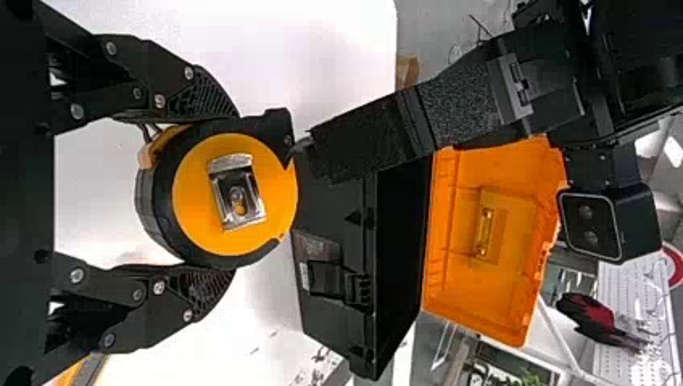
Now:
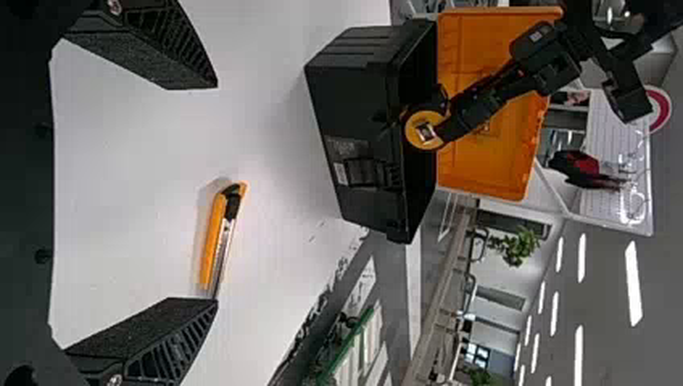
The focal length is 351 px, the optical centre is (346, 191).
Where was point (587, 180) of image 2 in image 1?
[600, 333]
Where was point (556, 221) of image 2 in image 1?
[564, 374]
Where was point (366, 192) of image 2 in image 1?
[330, 304]
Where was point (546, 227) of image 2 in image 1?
[554, 376]
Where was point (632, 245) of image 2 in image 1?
out of view
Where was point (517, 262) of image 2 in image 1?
out of view
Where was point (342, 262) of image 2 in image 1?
[315, 377]
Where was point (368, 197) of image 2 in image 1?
[331, 311]
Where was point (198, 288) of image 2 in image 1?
out of view
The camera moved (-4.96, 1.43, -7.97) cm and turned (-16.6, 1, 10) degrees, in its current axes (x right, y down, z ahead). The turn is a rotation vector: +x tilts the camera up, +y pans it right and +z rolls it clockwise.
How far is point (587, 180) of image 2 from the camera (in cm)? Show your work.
Same point in image 1: (600, 333)
Lens distortion: small
With the camera's turn undone = (600, 333) rotated by (16.6, -1, -10) degrees = (589, 182)
Disparity in x = 589 − 587 = 2 px, too small to triangulate
Depth by eye ≈ 116.2 cm
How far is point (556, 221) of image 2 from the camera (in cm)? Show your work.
Same point in image 1: (564, 374)
Lens distortion: small
With the camera's turn undone = (564, 374) rotated by (16.6, -1, -10) degrees = (555, 223)
Disparity in y = 223 − 221 = 2 px, too small to triangulate
Depth by eye ≈ 978.2 cm
